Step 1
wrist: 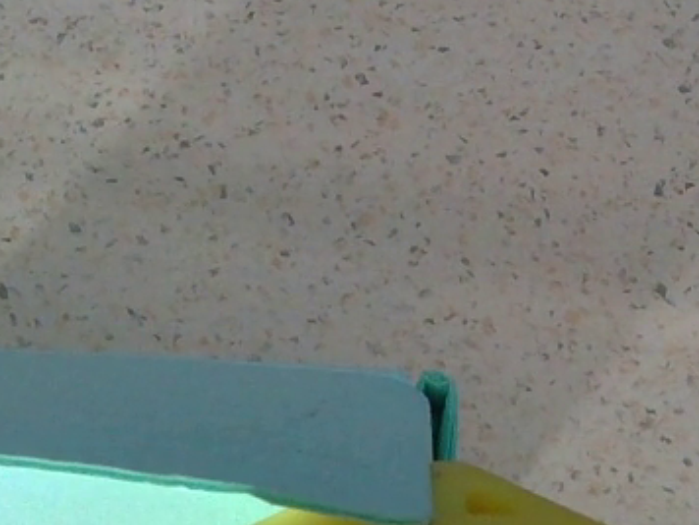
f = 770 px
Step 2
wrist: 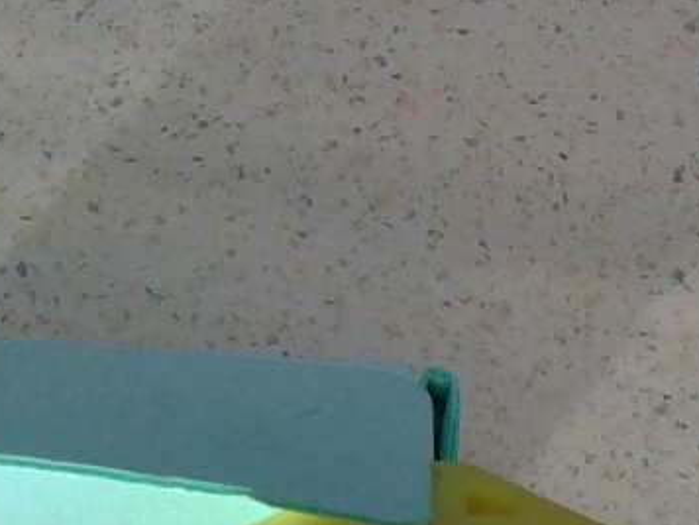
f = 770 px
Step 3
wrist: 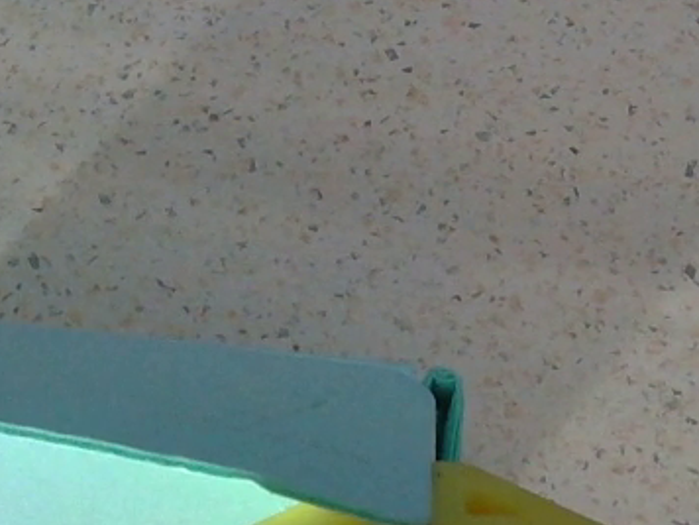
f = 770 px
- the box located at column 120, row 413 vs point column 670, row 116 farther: point column 670, row 116
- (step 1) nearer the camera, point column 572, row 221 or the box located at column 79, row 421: the box located at column 79, row 421
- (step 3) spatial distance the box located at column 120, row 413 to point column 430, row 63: 17.4 cm
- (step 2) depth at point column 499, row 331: 21.4 cm
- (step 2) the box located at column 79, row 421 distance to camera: 9.4 cm
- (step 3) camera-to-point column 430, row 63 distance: 23.9 cm
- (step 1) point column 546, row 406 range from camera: 20.8 cm
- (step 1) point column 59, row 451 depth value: 9.4 cm
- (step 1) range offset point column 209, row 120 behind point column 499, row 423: 3.6 cm
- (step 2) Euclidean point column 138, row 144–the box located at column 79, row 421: 16.0 cm
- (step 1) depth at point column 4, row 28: 26.0 cm
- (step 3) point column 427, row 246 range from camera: 22.2 cm
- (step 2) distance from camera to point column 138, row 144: 24.0 cm
